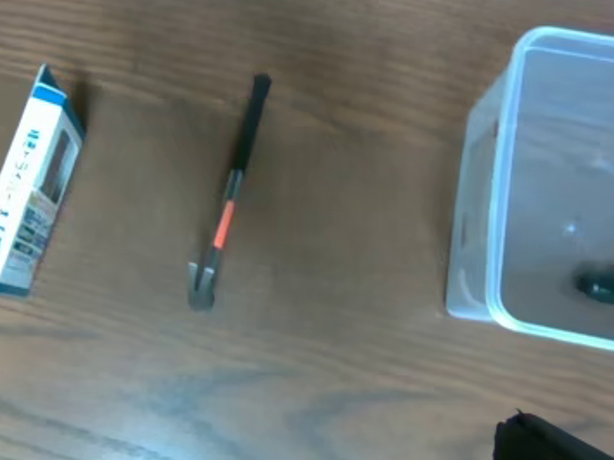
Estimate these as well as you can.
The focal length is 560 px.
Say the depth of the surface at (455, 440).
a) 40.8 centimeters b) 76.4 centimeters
a
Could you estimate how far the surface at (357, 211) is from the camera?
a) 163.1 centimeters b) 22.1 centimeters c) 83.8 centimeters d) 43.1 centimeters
d
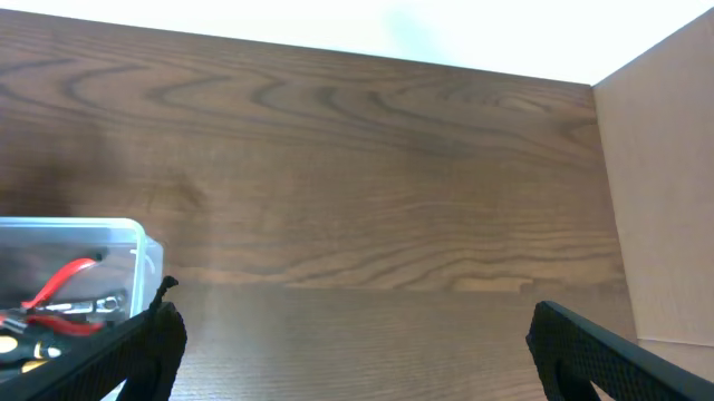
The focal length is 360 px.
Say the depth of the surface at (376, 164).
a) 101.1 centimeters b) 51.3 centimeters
b
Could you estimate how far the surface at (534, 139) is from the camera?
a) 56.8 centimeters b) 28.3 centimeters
a
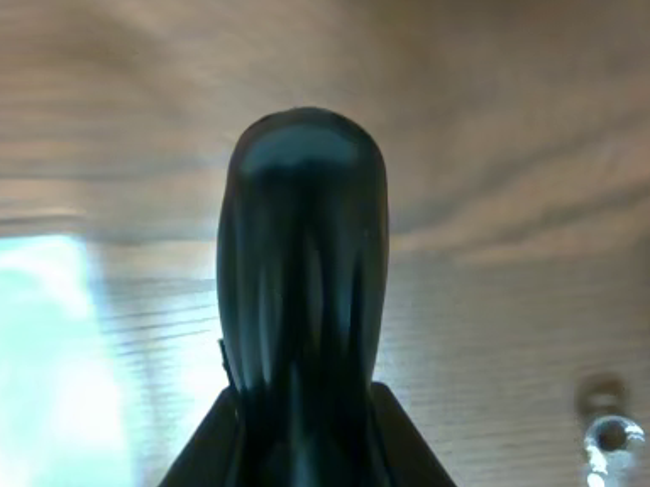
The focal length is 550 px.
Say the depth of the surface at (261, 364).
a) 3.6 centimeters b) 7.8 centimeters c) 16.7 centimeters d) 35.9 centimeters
b
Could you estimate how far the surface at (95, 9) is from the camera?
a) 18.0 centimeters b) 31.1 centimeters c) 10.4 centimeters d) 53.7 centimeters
a
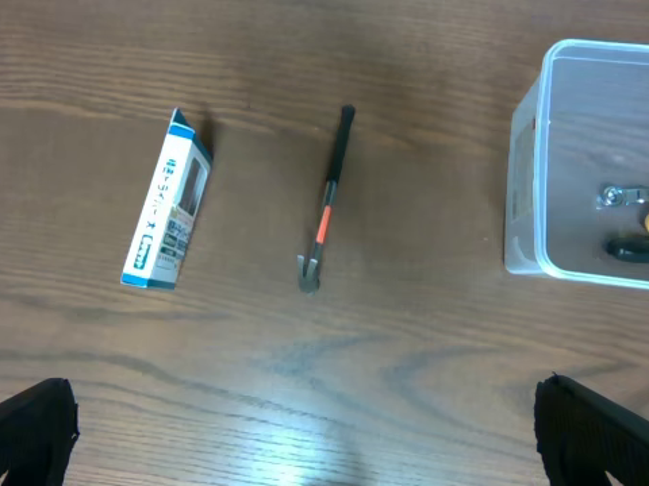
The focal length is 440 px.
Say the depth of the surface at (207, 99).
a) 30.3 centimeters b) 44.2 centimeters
b
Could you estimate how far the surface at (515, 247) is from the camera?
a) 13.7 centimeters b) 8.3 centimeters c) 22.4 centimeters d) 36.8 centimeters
d
